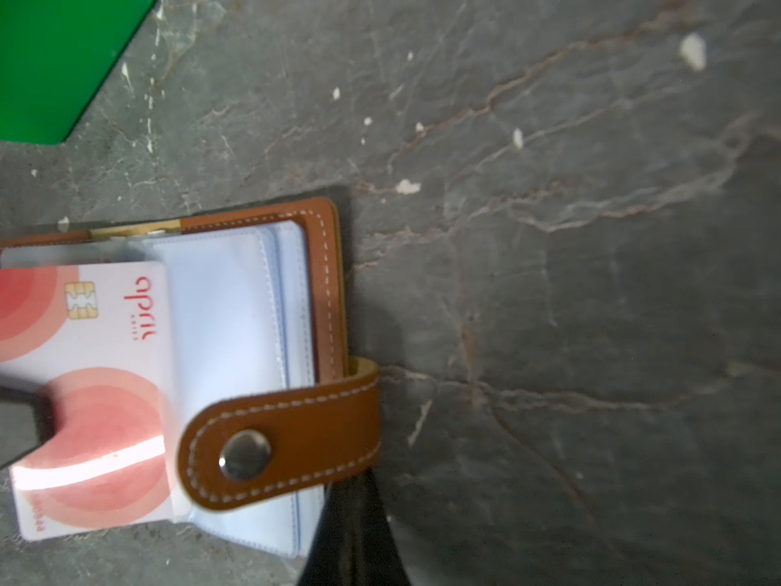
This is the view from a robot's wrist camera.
up-down alignment to the holder at x=326, y=283, tool frame (millimeters) = up by 49
gripper advance to level with the holder at x=326, y=283 (millimeters) = 20
side offset the holder at x=326, y=283 (millimeters) = left by 6
